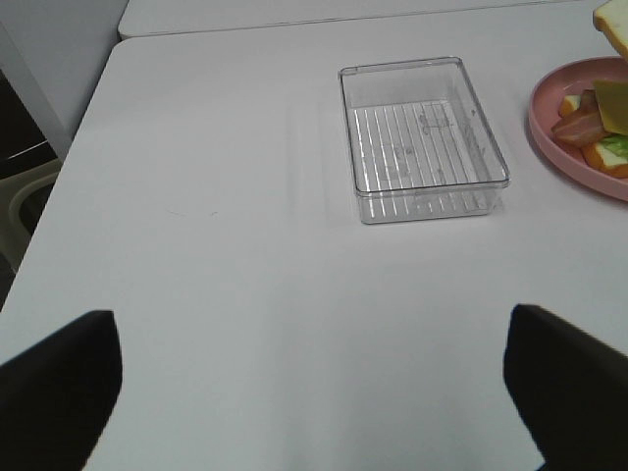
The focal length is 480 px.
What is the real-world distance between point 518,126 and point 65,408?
0.526 m

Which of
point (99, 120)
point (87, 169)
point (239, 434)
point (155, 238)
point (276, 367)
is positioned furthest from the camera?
point (99, 120)

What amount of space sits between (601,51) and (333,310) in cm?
48.5

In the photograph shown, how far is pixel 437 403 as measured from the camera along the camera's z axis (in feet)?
1.132

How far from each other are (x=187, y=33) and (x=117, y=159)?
26.0 cm

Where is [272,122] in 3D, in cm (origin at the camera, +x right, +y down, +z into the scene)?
(-4.6, -10.6, 56.0)

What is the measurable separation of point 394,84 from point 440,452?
379mm

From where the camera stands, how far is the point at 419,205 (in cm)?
44.1

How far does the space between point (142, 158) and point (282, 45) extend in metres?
0.257

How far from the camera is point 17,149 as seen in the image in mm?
758

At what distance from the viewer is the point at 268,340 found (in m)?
0.385

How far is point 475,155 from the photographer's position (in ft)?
1.605

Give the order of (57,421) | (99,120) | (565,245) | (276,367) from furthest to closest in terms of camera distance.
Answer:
(99,120) → (565,245) → (276,367) → (57,421)

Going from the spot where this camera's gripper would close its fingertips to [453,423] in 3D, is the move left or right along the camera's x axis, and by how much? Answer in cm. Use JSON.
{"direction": "right", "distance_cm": 9.8}

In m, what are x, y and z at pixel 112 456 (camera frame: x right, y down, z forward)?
(-0.138, 0.168, 0.337)

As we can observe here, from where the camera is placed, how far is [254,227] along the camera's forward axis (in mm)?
461

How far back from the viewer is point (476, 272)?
41.3cm

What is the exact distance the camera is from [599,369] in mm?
87

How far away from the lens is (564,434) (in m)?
0.098

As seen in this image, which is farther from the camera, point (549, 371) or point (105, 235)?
point (105, 235)

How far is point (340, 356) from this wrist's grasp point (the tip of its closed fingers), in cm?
26.5

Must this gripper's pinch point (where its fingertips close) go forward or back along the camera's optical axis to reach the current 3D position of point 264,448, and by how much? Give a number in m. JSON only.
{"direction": "forward", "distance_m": 0.213}

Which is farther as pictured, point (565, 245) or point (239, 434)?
point (565, 245)

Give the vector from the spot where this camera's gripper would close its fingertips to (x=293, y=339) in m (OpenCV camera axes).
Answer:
(-0.014, 0.068, 0.264)

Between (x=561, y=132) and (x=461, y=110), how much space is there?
10.1 centimetres

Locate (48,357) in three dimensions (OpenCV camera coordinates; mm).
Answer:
(-50, 27, 92)

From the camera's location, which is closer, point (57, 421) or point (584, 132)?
point (57, 421)
